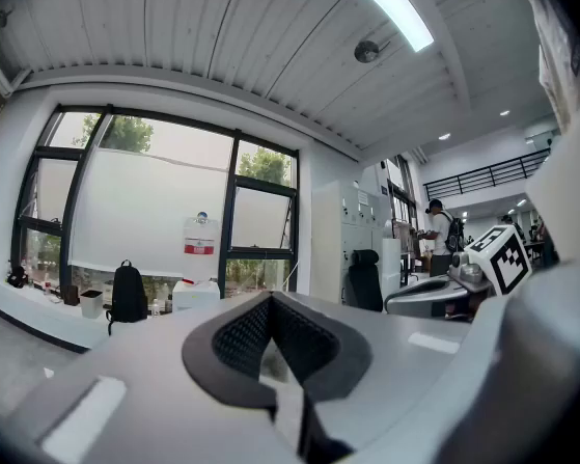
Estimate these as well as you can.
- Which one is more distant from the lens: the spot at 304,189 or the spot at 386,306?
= spot at 304,189
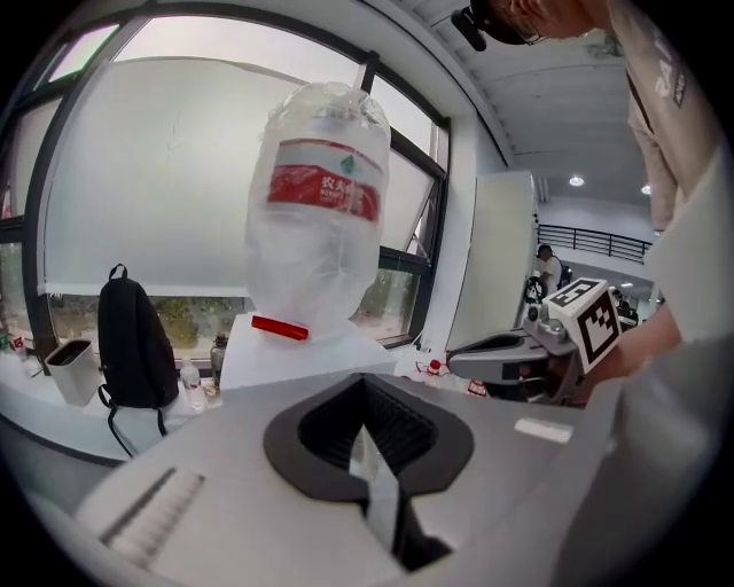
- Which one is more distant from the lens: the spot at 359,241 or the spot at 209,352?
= spot at 209,352
